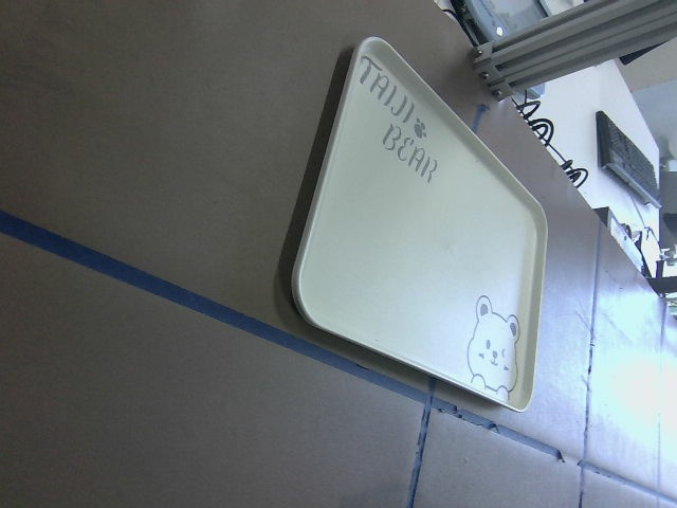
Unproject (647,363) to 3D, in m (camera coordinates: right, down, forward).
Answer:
(0.597, 0.206, 0.948)

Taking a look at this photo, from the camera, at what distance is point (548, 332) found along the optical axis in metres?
0.647

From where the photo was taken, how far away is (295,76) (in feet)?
1.232

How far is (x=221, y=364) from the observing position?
1.017 ft

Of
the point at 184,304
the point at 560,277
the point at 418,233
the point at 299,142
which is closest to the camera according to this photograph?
the point at 184,304

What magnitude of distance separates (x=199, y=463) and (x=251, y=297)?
0.344ft

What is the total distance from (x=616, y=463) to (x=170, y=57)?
85.3 centimetres

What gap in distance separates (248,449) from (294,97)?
25.2cm

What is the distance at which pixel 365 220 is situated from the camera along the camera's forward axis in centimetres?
41.6

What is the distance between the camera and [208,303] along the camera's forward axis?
30.7 centimetres

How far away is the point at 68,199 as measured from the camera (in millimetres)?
256

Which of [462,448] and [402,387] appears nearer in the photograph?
[402,387]

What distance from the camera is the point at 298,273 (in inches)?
13.69

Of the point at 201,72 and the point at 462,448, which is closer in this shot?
the point at 201,72

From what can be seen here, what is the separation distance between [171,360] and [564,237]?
0.609 m

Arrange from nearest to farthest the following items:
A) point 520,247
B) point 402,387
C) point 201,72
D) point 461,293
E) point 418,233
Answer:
1. point 201,72
2. point 402,387
3. point 418,233
4. point 461,293
5. point 520,247

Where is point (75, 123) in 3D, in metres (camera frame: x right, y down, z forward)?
(-0.141, -0.071, 0.262)

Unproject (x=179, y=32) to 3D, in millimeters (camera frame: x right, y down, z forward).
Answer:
(-101, -142, 310)

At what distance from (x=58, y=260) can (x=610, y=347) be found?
82.6 cm

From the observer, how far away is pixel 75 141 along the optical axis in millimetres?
262

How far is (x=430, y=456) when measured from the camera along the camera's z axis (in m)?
0.447

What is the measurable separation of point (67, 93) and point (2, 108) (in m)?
0.033

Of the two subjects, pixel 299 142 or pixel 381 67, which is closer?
pixel 299 142
